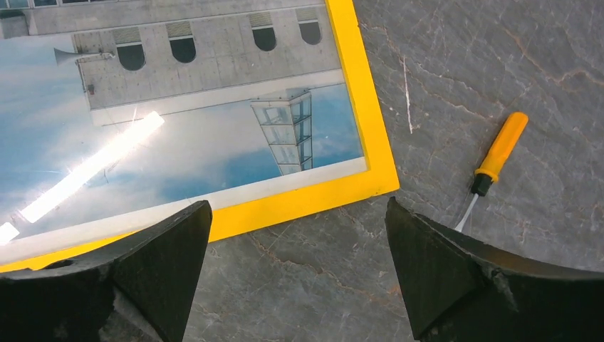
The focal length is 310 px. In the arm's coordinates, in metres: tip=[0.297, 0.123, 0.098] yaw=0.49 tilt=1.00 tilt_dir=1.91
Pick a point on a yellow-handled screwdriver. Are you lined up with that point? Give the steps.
Yellow-handled screwdriver: pixel (487, 172)
Where the gripper would land, going straight down: (273, 204)
Gap right in the picture ≈ 0.189 m
Gap up in the picture ≈ 0.027 m
Picture right, in the arm's axes = (cos(yaw), sin(yaw)) = (cos(0.49), sin(0.49)) = (0.882, 0.471)
Picture up, in the arm's axes = (-sin(yaw), cos(yaw)) = (-0.471, 0.882)
Move = gap right × picture right + gap up × picture up = 0.189 × (0.882, 0.471) + 0.027 × (-0.471, 0.882) = (0.154, 0.113) m
New position = tip + move = (0.297, 0.123) + (0.154, 0.113) = (0.451, 0.236) m
Distance to move = √(0.154² + 0.113²) = 0.191 m
Lined up (within 0.02 m)? 0.191 ≥ 0.02, so no
